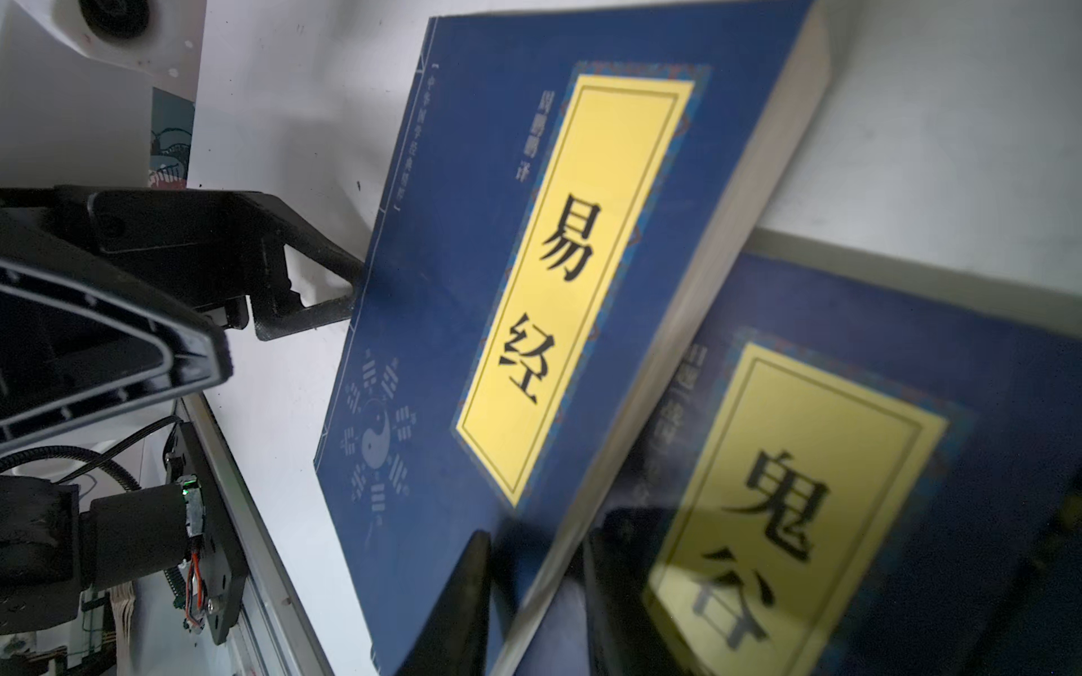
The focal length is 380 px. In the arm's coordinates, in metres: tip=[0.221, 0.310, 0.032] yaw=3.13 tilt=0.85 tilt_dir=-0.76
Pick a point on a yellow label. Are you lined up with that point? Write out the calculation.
Yellow label: at (817, 452)
Where the gripper would land, going straight down: (534, 548)
Gap right in the picture ≈ 0.058 m
Gap up in the picture ≈ 0.029 m
Picture right, in the arm's axes = (cos(yaw), sin(yaw)) = (cos(3.13), sin(3.13)) = (-1.000, 0.012)
Picture up, in the arm's axes = (-sin(yaw), cos(yaw)) = (-0.012, -1.000)
Move = gap right × picture right + gap up × picture up = 0.058 × (-1.000, 0.012) + 0.029 × (-0.012, -1.000) = (-0.058, -0.028) m
New position = tip + move = (0.221, 0.310) + (-0.058, -0.028) = (0.163, 0.282) m
Distance to move = √((-0.058)² + (-0.028)²) = 0.064 m
Lined up (within 0.02 m)? 0.064 ≥ 0.02, so no
